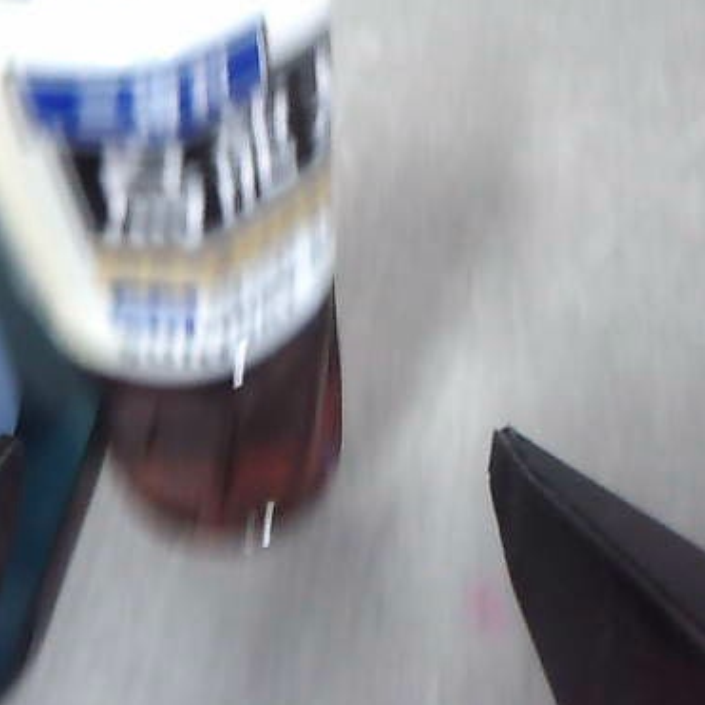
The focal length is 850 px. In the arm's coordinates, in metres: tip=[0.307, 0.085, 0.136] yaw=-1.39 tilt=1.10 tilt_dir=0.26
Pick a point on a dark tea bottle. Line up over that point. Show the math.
Dark tea bottle: pixel (135, 166)
Where the gripper would land: (319, 683)
Offset right in the image ≈ -0.011 m
Offset up in the image ≈ 0.019 m
Image right, in the arm's axes = (cos(yaw), sin(yaw)) = (cos(-1.39), sin(-1.39)) = (0.180, -0.984)
Image up, in the arm's axes = (-sin(yaw), cos(yaw)) = (0.984, 0.180)
Move = offset right × image right + offset up × image up = -0.011 × (0.180, -0.984) + 0.019 × (0.984, 0.180) = (0.017, 0.014) m
New position = tip + move = (0.307, 0.085) + (0.017, 0.014) = (0.324, 0.099) m
Distance to move = √(0.017² + 0.014²) = 0.022 m
Lined up to begin with (within 0.02 m)? 0.022 ≥ 0.02, so no
